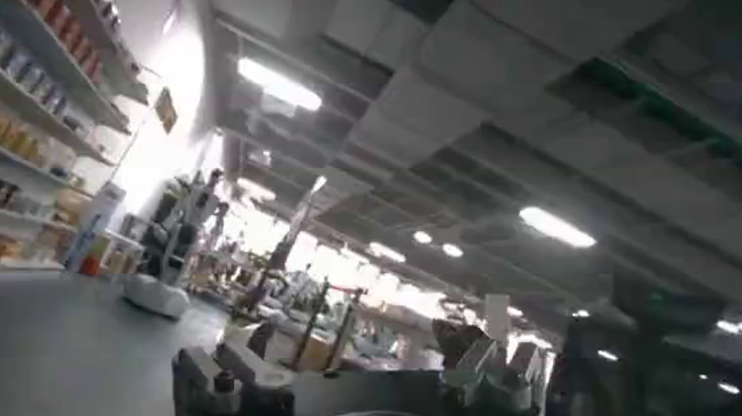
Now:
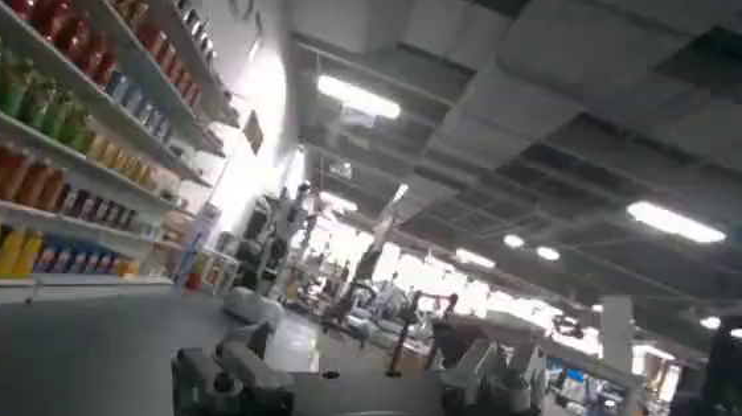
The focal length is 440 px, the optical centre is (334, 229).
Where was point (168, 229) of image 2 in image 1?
[60, 208]
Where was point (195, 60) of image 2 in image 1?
[94, 24]
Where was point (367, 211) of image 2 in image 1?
[285, 201]
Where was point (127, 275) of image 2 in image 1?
[4, 258]
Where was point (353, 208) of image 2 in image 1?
[272, 196]
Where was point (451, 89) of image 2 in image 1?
[371, 86]
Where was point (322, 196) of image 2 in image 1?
[239, 182]
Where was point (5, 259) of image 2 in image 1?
out of view
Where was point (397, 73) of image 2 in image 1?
[319, 64]
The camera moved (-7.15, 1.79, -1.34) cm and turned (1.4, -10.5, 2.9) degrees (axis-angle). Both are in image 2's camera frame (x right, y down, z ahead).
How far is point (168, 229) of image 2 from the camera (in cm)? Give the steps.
Same point in image 1: (60, 208)
Lens distortion: small
With the camera's turn undone = (60, 208) rotated by (-1.4, 10.5, -2.9) degrees = (161, 231)
Disparity in x = 161 - 168 = -7 px, too small to triangulate
Depth ~ 399.7 cm
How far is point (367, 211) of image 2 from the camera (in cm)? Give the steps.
Same point in image 1: (285, 201)
Lens distortion: small
With the camera's turn undone = (285, 201) rotated by (-1.4, 10.5, -2.9) degrees = (365, 212)
Disparity in x = 365 - 367 = -2 px, too small to triangulate
Depth ~ 925.9 cm
